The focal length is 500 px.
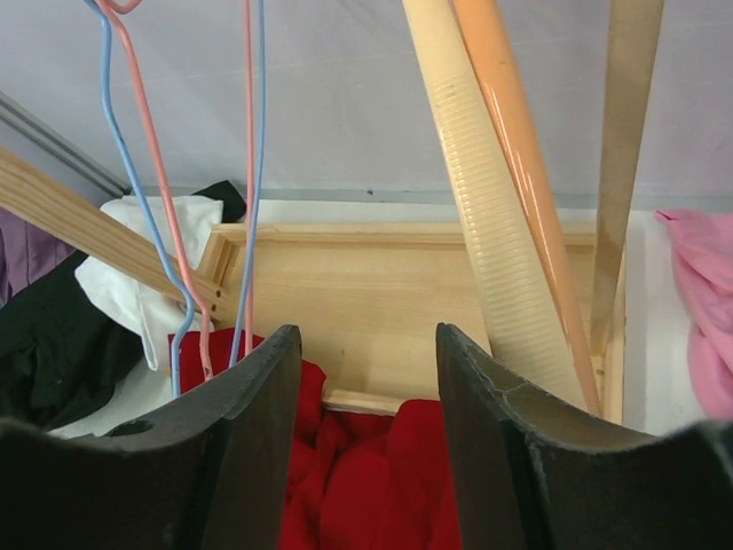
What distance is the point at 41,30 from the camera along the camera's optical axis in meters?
0.614

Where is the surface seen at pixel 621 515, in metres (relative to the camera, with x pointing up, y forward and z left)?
(-0.022, 0.044, -0.023)

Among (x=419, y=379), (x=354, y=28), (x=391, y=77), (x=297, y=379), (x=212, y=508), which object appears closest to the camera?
(x=212, y=508)

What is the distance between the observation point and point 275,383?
10.5 centimetres

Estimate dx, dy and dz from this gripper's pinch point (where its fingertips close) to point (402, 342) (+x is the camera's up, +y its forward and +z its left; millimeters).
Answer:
(-67, 472, -45)

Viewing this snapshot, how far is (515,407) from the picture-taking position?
0.083 metres

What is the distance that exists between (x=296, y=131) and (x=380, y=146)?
0.387 feet

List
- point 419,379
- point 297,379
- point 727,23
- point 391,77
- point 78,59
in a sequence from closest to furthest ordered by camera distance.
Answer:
1. point 297,379
2. point 727,23
3. point 391,77
4. point 419,379
5. point 78,59

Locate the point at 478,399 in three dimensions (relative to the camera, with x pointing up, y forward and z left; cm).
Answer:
(-2.2, 8.9, -2.0)

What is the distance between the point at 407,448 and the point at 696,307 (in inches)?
12.99

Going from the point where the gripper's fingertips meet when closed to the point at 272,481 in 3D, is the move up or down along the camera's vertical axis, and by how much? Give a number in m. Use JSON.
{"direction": "down", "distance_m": 0.025}

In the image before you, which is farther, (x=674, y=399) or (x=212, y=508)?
(x=674, y=399)

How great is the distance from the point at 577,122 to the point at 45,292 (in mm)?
760

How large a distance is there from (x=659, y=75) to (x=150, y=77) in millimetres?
586

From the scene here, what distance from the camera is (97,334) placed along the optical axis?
67.9cm

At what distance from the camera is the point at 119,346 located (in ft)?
2.254

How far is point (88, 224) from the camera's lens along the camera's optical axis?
537mm

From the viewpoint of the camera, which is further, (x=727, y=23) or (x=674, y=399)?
(x=674, y=399)

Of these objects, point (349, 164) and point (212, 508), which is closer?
point (212, 508)

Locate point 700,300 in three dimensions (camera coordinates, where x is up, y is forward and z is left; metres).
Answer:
(-0.027, 0.503, -0.344)

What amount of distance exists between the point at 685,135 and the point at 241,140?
1.845 feet

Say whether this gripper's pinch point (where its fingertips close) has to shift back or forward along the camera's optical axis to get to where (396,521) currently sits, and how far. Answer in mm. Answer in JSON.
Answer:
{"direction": "forward", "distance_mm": 343}

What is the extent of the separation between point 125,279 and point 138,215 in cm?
12.1

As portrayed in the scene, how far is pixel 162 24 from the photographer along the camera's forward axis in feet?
1.809

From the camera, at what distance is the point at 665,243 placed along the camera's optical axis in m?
0.562

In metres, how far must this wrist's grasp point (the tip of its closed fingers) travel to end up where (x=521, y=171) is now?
0.069

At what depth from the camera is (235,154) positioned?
764 millimetres
